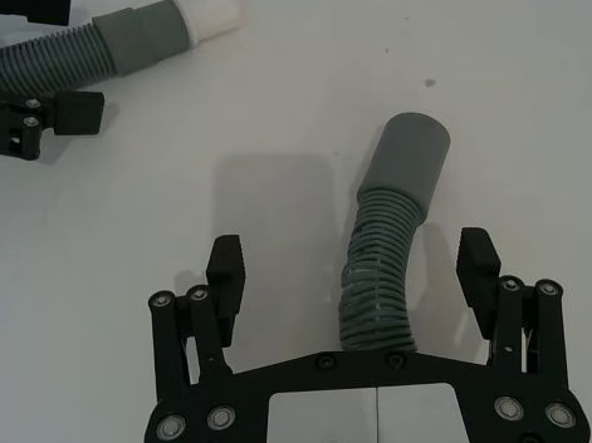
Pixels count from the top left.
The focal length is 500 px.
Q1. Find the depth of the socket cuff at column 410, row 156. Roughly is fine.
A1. 17 cm.

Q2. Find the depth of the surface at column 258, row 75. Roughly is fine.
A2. 22 cm.

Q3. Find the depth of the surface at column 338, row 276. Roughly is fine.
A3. 18 cm.

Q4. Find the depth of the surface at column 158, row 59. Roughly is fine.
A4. 22 cm.

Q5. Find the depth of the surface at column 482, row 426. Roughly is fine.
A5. 10 cm.

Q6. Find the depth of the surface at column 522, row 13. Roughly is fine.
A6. 23 cm.

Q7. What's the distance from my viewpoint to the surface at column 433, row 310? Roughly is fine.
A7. 17 cm.

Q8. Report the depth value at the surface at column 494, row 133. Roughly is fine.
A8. 20 cm.

